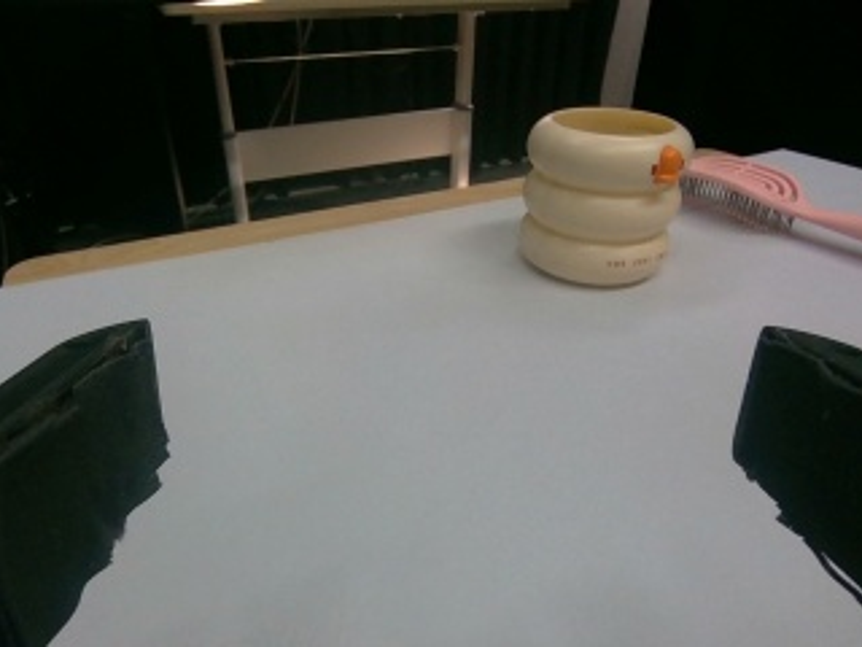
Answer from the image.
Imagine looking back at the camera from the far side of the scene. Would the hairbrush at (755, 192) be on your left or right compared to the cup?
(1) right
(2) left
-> (2) left
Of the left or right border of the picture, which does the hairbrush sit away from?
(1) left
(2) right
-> (1) left
